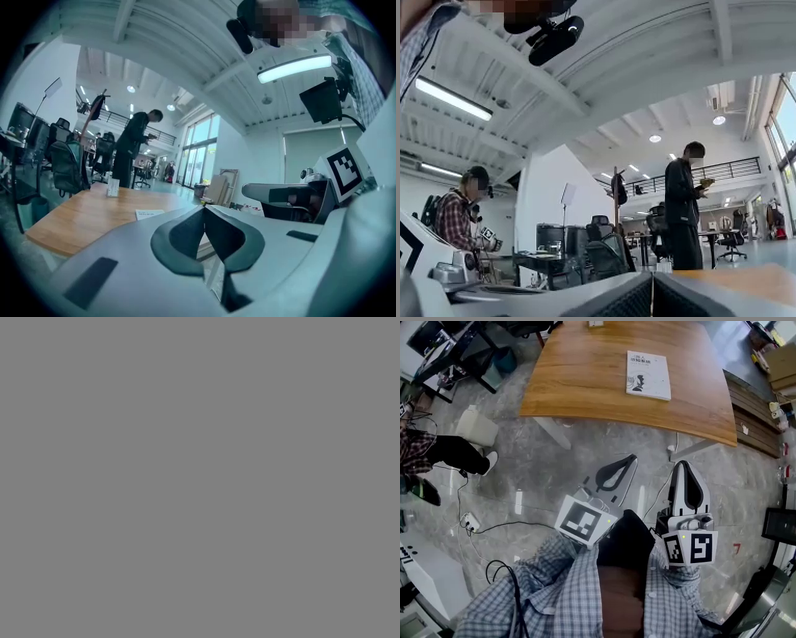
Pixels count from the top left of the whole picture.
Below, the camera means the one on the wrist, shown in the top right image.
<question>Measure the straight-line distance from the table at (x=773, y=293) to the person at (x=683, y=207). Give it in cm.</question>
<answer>Estimated: 105.4 centimeters.</answer>
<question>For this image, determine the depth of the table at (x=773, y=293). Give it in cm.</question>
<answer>Its depth is about 19.9 centimeters.</answer>
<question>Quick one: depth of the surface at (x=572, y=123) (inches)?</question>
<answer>108.6 inches from the camera.</answer>
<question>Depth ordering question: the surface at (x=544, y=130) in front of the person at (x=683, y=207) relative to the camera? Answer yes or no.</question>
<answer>No.</answer>
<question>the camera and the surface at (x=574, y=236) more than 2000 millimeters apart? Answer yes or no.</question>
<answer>Yes.</answer>
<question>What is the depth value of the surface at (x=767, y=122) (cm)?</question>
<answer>Approximately 357.7 centimeters.</answer>
